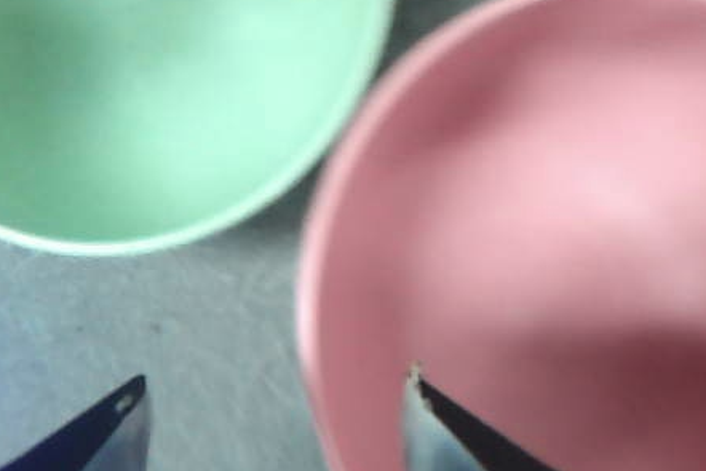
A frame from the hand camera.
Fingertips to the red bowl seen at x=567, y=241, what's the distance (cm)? 13.7
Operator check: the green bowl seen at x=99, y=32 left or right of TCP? left
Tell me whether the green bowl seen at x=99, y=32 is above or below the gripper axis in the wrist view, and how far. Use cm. 5.4 up
